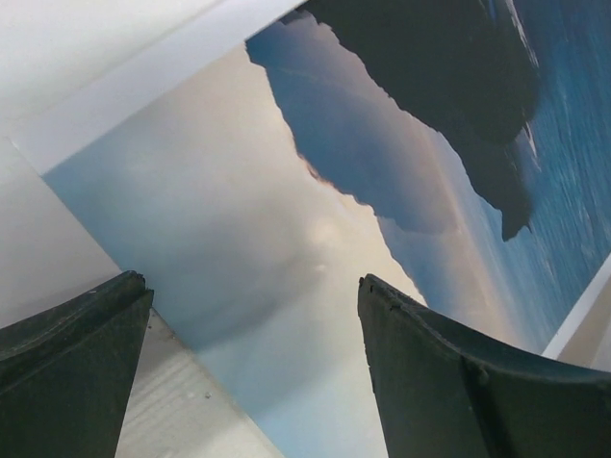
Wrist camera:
Relative to the surface at (x=190, y=135), the surface at (x=423, y=284) is further back by 7 centimetres.
The distance from the camera to the surface at (x=67, y=281) is 13 centimetres.
From where the picture was taken, the surface at (x=450, y=17) is about 22 centimetres away.
